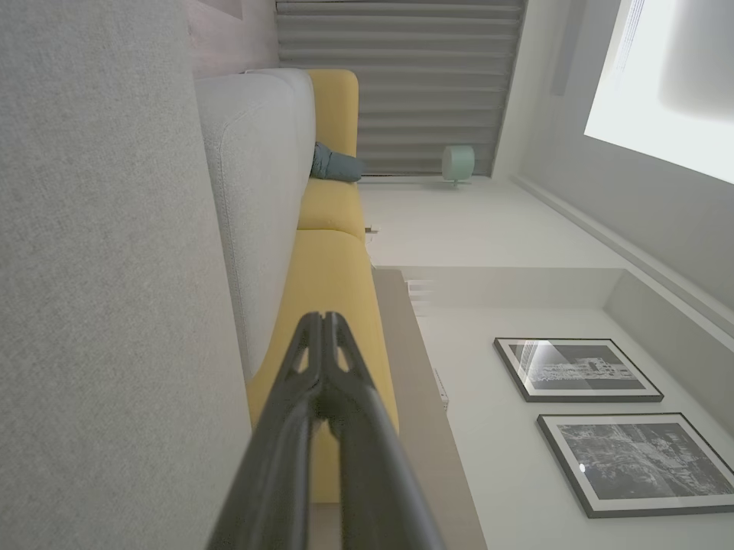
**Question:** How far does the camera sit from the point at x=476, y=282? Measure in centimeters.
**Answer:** roughly 222.8 centimeters

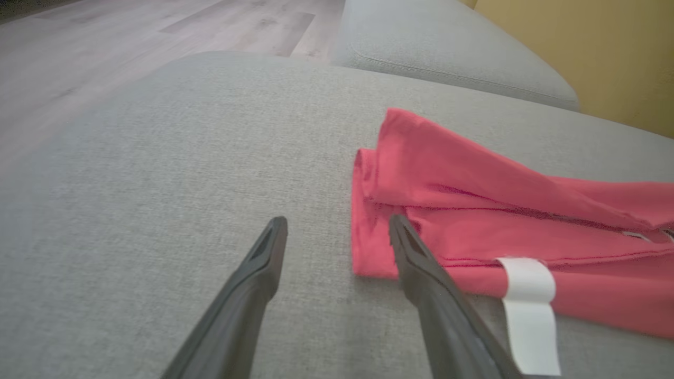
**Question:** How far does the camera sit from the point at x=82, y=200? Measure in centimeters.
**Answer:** roughly 15.4 centimeters

